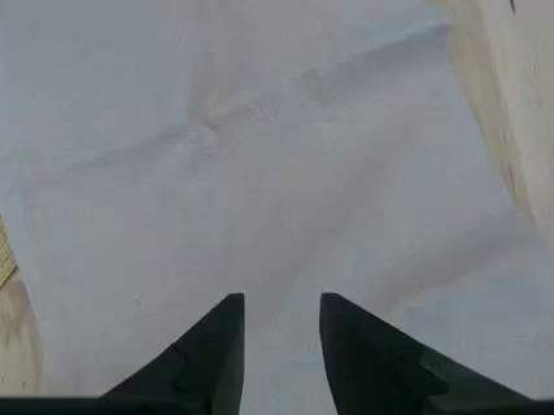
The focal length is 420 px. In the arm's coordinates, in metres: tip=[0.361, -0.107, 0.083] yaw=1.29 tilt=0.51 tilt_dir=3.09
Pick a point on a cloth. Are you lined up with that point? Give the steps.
Cloth: at (240, 153)
Spot straight below the gripper: (286, 301)
Offset right in the picture ≈ -0.021 m
Offset up in the picture ≈ 0.070 m
Picture right, in the arm's axes = (cos(yaw), sin(yaw)) = (cos(1.29), sin(1.29)) = (0.277, 0.961)
Picture up, in the arm's axes = (-sin(yaw), cos(yaw)) = (-0.961, 0.277)
Move = offset right × picture right + offset up × picture up = -0.021 × (0.277, 0.961) + 0.070 × (-0.961, 0.277) = (-0.073, -0.001) m
Goal = tip + move = (0.361, -0.107) + (-0.073, -0.001) = (0.288, -0.108) m
Length of the move = √((-0.073)² + (-0.001)²) = 0.073 m
Lined up (within 0.02 m)? 0.073 ≥ 0.02, so no
